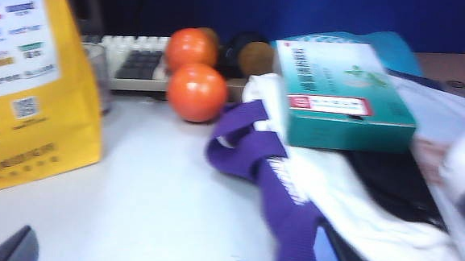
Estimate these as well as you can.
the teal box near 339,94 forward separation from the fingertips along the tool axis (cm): 23
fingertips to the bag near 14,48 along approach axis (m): 0.22
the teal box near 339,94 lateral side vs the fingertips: right
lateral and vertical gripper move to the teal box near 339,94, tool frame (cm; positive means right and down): (12, 10)
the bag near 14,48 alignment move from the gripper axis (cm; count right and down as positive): (-17, 5)
